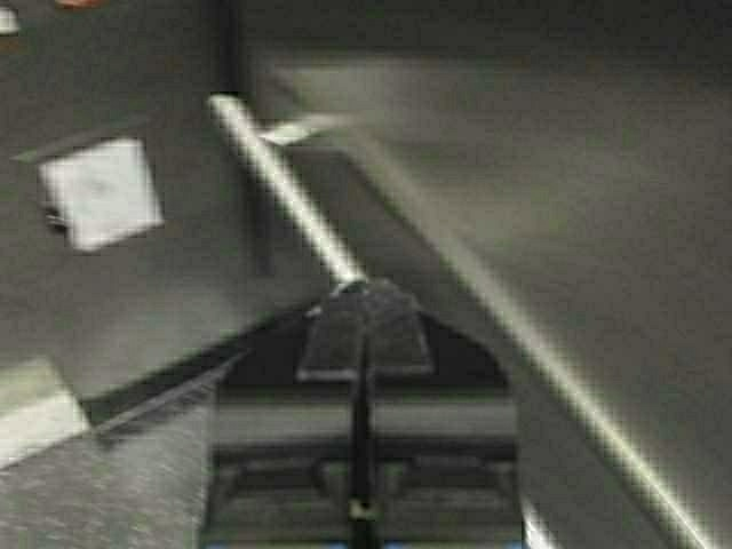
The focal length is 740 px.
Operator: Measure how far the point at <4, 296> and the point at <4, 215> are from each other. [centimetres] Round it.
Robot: Close to 13 cm.
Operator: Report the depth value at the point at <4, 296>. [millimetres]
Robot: About 854 mm.
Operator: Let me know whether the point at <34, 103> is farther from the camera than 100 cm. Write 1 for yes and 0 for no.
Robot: 0
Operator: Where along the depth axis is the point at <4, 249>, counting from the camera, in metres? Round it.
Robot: It's 0.81 m away.
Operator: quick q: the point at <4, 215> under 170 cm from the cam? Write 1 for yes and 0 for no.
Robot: 1
